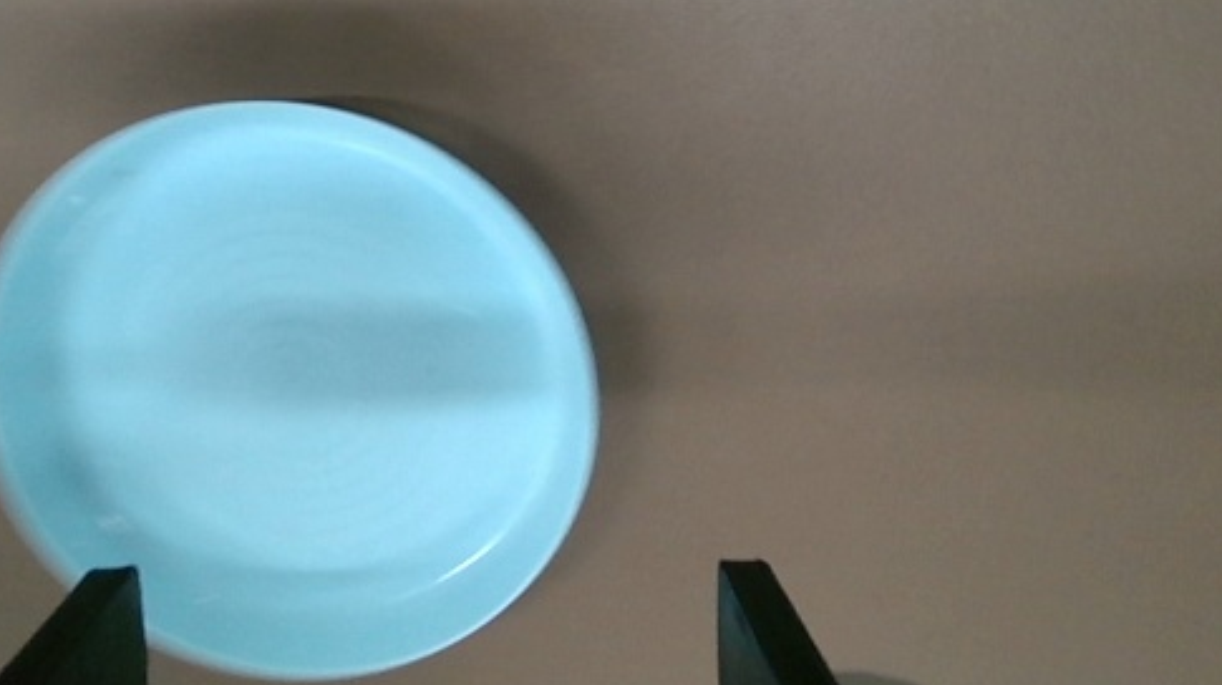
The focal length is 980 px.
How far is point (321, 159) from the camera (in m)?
0.273
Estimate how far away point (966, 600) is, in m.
0.304
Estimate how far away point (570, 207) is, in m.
0.281
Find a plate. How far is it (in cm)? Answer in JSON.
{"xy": [283, 366], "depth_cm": 29.0}
